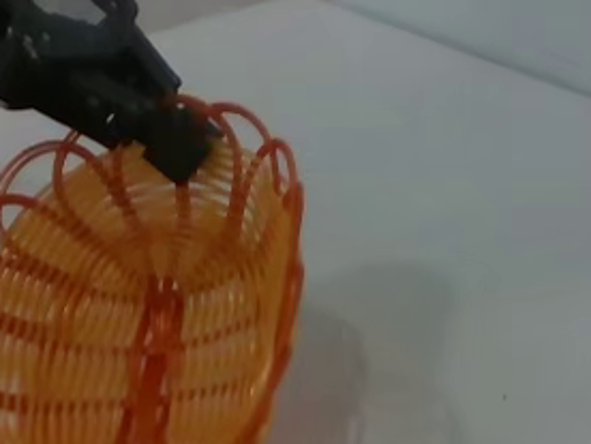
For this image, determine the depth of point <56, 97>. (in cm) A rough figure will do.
Its depth is about 44 centimeters.

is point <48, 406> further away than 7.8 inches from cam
yes

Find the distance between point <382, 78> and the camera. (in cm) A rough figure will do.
Approximately 75 centimeters.

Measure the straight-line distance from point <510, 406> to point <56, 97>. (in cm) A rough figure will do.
Around 19 centimeters, point to point.

